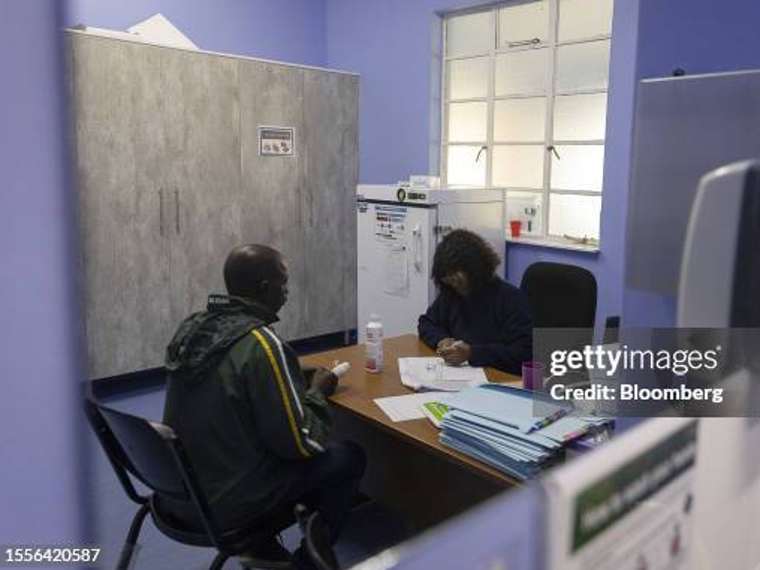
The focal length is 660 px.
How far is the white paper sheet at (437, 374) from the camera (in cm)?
226.4
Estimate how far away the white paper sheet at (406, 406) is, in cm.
202.0
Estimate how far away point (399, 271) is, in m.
4.30
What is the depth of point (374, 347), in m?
2.34
